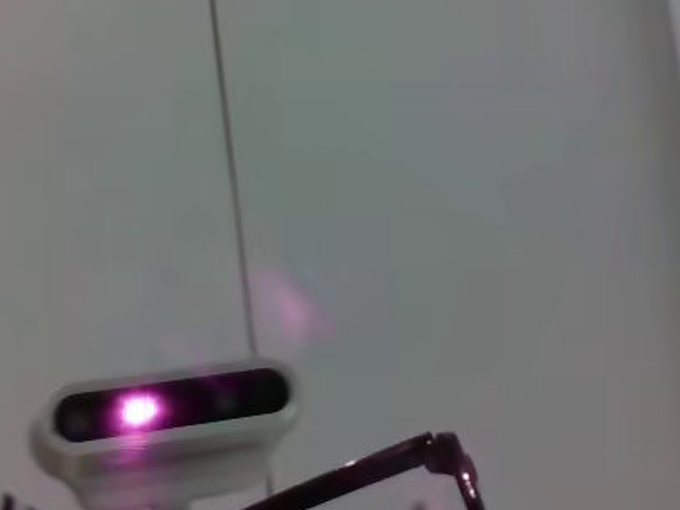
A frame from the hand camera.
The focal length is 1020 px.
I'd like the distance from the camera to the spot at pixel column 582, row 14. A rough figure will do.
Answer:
34 in.
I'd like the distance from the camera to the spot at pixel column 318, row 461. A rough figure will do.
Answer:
31 in.
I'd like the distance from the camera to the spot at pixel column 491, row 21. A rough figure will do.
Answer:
34 in.
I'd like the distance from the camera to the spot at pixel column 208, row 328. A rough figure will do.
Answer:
31 in.
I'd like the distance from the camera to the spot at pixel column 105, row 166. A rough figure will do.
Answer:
30 in.
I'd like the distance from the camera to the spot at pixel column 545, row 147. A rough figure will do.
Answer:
34 in.
